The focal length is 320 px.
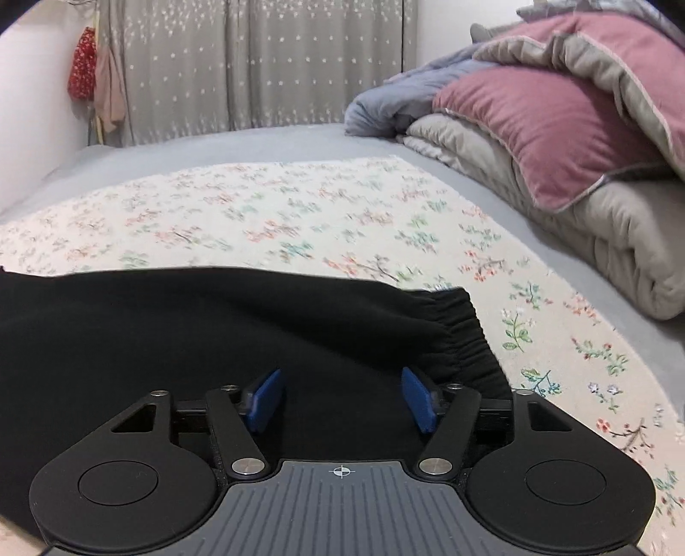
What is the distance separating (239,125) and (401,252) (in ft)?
7.191

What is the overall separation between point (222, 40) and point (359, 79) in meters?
1.040

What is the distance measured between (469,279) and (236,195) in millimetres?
317

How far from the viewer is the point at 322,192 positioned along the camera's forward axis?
0.401 metres

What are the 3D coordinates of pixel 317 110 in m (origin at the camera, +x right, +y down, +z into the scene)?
(-0.203, -1.336, 2.014)

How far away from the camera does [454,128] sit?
0.552 metres

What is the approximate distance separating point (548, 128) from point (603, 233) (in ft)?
0.440

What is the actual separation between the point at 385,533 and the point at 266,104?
2.405 metres

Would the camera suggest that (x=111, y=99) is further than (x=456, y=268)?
Yes

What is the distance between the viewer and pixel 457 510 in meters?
0.044

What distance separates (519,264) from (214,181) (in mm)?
446

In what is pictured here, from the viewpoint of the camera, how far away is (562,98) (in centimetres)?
26.7

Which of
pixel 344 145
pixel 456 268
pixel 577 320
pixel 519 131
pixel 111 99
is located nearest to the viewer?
pixel 577 320

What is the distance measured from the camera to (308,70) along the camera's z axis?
6.019ft

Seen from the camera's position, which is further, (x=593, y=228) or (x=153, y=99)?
(x=153, y=99)

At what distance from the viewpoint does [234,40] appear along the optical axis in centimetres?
159.7

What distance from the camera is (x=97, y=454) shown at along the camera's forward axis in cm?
4.9

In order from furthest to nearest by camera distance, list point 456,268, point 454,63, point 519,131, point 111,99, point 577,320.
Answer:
point 111,99 > point 454,63 > point 519,131 > point 456,268 > point 577,320

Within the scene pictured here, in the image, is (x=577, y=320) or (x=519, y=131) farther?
(x=519, y=131)

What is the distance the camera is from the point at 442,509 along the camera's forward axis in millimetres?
44

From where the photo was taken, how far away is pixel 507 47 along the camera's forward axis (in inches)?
15.71

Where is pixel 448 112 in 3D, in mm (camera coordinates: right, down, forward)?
(224, -406, 595)

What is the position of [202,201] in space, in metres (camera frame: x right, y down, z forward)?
(-0.191, -0.128, 0.387)
